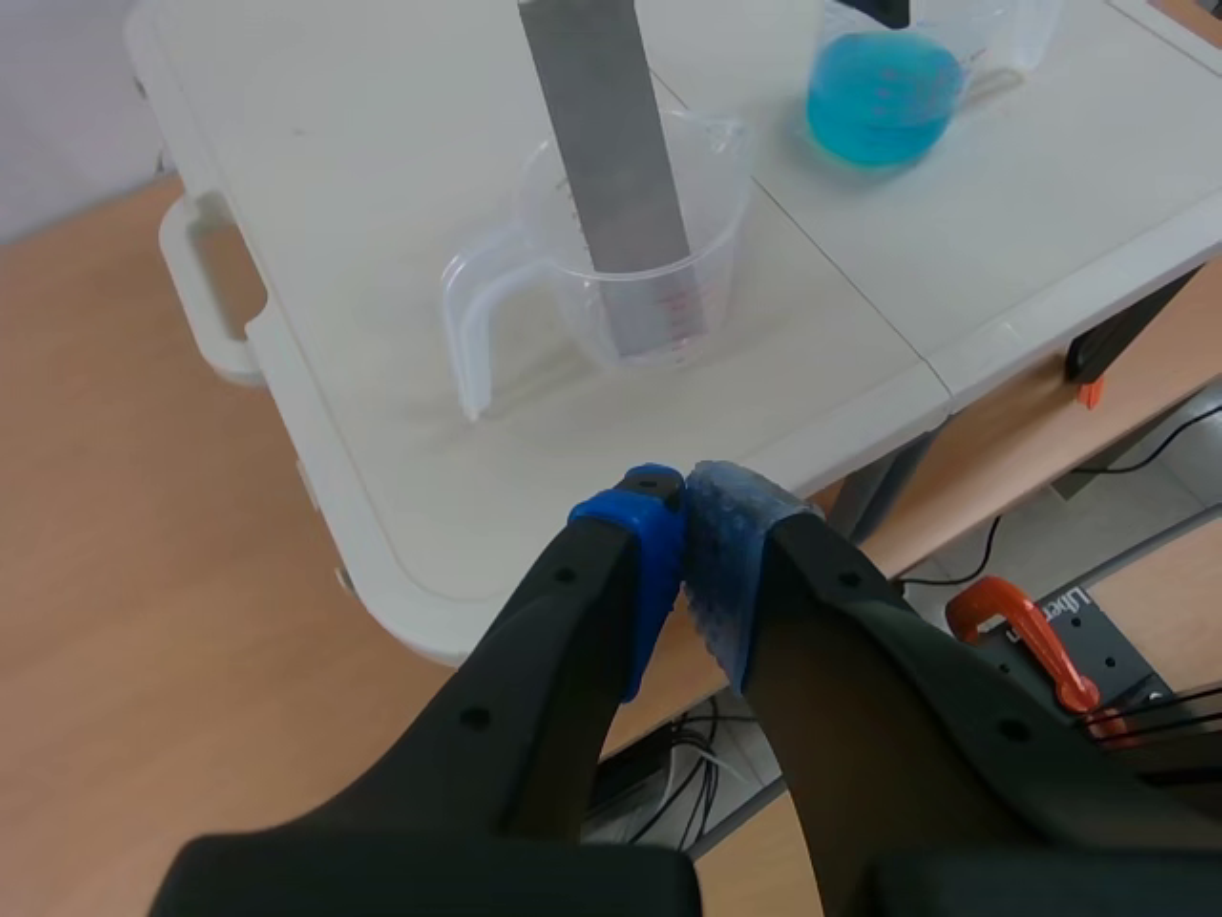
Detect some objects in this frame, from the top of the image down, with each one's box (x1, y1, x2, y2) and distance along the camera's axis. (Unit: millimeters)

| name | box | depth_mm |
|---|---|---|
| clear plastic measuring cup | [808, 0, 1062, 166] | 359 |
| gray metal strip | [519, 0, 706, 357] | 295 |
| clear plastic measuring cup | [443, 111, 752, 420] | 305 |
| orange clamp | [947, 577, 1100, 714] | 502 |

